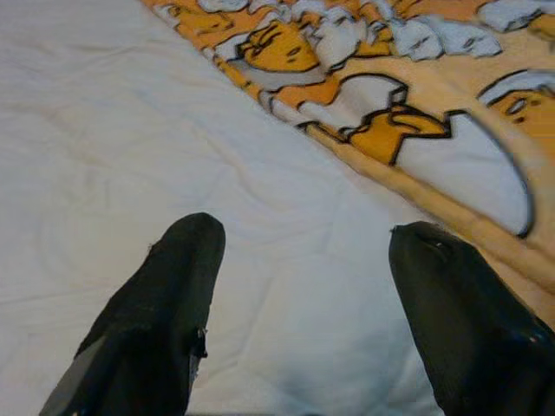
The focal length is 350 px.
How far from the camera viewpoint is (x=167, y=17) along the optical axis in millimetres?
662

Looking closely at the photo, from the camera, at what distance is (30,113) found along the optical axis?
18.45 inches

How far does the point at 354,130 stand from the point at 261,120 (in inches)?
4.74

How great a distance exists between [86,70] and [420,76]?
490 millimetres

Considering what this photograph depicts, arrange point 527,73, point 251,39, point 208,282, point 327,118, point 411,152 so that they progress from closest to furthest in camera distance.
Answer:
1. point 208,282
2. point 411,152
3. point 327,118
4. point 527,73
5. point 251,39

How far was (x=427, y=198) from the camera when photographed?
30.7 cm

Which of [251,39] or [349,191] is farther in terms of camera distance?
[251,39]

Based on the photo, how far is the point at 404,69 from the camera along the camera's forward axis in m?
0.344

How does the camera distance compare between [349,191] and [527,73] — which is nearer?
[349,191]

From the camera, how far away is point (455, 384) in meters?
0.070

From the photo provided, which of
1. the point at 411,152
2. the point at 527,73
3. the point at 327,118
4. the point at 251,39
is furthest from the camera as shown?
the point at 251,39

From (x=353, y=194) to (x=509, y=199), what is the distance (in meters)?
0.125

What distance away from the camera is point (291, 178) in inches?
13.97

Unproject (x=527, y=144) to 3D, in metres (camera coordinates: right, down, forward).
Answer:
(0.204, -0.055, 0.294)

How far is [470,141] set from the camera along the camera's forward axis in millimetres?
297

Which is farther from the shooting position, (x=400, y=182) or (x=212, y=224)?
(x=400, y=182)

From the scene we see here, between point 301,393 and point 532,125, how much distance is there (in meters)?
0.351

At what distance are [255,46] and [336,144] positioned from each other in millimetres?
255

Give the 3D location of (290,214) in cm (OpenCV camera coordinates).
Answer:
(0.9, 0.4, 32.4)

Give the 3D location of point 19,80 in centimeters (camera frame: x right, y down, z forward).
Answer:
(-39.8, -19.8, 53.8)

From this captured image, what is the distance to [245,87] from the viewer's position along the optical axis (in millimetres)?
473

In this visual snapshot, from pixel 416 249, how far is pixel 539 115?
1.296 ft

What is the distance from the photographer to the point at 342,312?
0.271 meters
